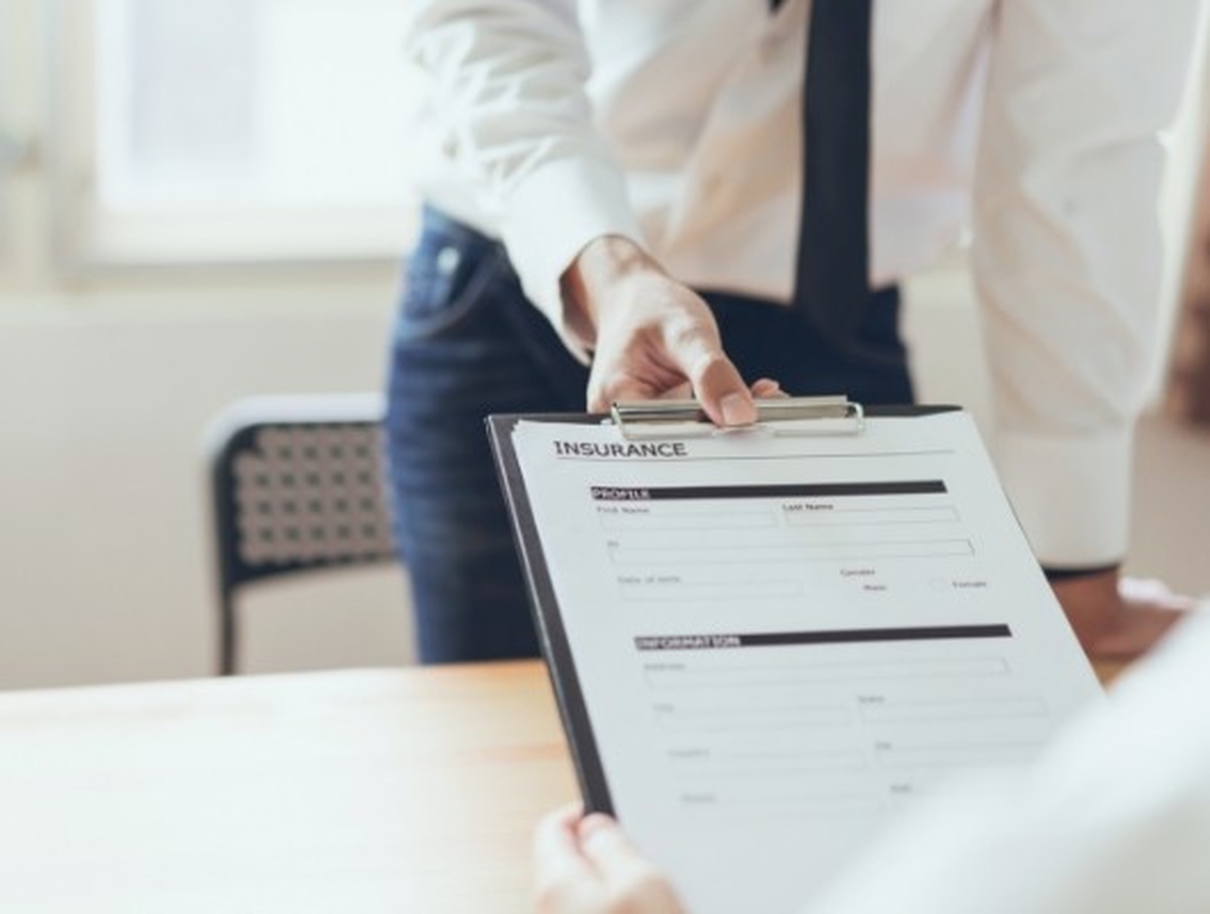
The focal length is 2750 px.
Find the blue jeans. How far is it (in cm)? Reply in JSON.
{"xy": [533, 371], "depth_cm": 180.2}
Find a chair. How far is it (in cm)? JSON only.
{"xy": [293, 494], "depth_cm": 210.0}
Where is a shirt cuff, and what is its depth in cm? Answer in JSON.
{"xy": [562, 229], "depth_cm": 158.7}
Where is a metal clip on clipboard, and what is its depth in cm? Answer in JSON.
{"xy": [765, 419], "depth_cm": 139.1}
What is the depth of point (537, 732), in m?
1.579
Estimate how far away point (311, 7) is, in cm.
273.8
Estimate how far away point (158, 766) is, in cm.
152.0
